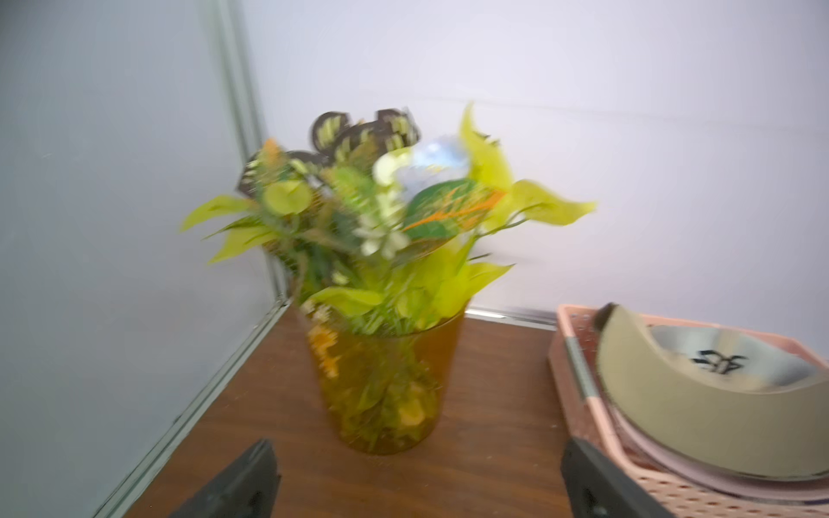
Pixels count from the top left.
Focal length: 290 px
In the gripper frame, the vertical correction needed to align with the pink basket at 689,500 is 170 mm down.
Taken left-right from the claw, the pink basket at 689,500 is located 227 mm to the right.
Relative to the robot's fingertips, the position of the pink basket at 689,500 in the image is lower.
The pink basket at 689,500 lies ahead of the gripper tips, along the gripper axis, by 74 mm.
